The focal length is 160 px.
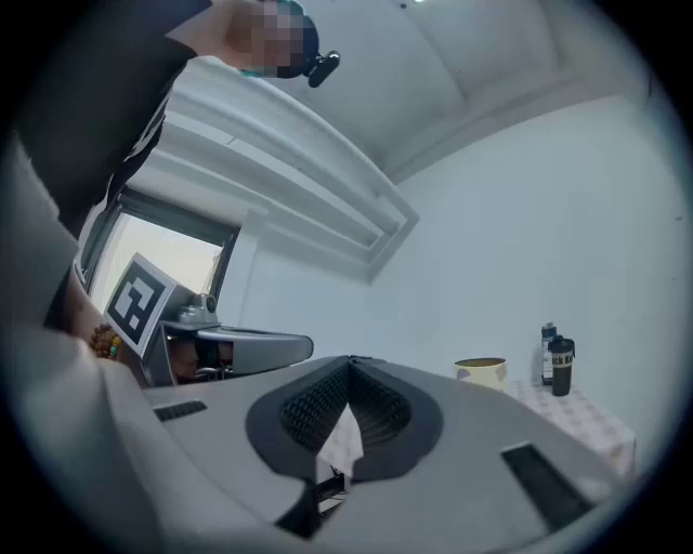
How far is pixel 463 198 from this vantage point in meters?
0.937

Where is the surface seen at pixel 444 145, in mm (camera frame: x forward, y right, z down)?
(1256, 989, -1314)

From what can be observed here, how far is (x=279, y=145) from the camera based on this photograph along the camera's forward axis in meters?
0.694

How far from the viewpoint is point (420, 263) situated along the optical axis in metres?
1.101

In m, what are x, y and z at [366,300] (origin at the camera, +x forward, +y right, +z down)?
(1.356, 0.162, 0.219)

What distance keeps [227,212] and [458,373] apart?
1.381m

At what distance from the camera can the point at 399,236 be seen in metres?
1.303

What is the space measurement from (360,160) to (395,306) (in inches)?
38.81

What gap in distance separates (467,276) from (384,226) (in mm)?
737

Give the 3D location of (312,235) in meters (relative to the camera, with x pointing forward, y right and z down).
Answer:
(1.164, -0.257, -0.287)

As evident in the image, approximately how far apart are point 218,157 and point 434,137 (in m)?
2.022

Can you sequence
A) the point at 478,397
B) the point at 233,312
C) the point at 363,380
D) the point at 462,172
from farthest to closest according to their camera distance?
1. the point at 462,172
2. the point at 233,312
3. the point at 363,380
4. the point at 478,397

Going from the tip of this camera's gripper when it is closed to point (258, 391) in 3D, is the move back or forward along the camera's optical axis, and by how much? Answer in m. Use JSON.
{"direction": "back", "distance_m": 0.051}

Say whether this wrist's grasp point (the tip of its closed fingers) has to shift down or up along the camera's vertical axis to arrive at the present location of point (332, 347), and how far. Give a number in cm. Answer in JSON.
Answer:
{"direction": "down", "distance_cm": 44.1}

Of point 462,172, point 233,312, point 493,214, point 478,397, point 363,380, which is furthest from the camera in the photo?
point 462,172

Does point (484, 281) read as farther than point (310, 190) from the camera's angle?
No

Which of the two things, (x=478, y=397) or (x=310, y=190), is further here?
(x=310, y=190)

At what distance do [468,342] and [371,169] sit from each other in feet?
3.660

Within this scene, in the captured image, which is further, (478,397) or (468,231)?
(468,231)

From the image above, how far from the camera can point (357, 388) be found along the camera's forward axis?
0.089 metres

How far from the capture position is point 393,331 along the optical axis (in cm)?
112.2

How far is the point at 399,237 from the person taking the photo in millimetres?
1300

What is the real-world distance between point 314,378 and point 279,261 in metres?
0.973

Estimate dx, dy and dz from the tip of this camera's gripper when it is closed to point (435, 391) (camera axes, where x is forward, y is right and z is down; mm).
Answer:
(-48, 47, -1)

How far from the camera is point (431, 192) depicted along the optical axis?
3.775 ft

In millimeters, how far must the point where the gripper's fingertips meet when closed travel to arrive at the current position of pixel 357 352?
1178

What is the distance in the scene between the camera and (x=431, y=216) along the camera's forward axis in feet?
3.653
